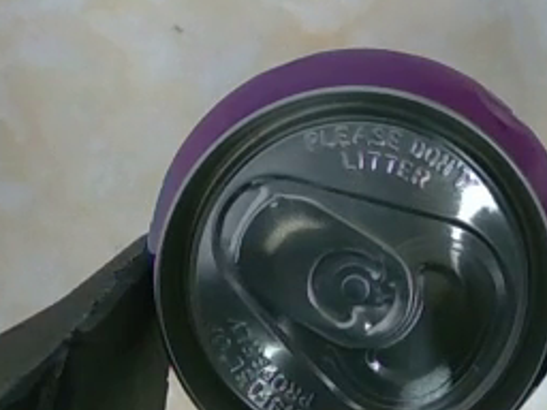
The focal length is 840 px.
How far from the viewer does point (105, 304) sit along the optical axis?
113mm

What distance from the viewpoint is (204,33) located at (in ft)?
0.95

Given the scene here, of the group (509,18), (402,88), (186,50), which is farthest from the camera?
(186,50)

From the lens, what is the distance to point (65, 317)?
110 millimetres

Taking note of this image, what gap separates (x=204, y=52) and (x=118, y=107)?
3.6 centimetres

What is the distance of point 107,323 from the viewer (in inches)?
4.25

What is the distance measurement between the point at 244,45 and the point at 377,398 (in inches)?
7.45

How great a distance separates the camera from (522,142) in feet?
0.38

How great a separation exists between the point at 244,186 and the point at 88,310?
2.6 cm

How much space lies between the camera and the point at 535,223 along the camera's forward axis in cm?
11.1

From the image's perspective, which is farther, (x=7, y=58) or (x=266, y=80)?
(x=7, y=58)

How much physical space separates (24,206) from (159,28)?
0.257ft

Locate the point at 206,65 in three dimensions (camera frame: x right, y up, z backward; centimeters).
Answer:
(-2.3, 4.8, -28.9)

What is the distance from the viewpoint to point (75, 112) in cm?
30.0

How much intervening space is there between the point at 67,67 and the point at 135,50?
0.03 meters

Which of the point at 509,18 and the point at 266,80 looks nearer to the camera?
the point at 266,80

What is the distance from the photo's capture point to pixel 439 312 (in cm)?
11.4

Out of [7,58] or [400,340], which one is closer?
[400,340]

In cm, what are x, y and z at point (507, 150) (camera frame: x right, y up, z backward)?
(3.2, 0.7, -11.1)

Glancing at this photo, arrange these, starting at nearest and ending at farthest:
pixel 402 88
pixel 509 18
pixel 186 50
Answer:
pixel 402 88 → pixel 509 18 → pixel 186 50

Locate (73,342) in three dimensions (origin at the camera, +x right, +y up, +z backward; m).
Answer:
(-0.023, -0.016, -0.100)

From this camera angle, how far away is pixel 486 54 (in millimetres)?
268
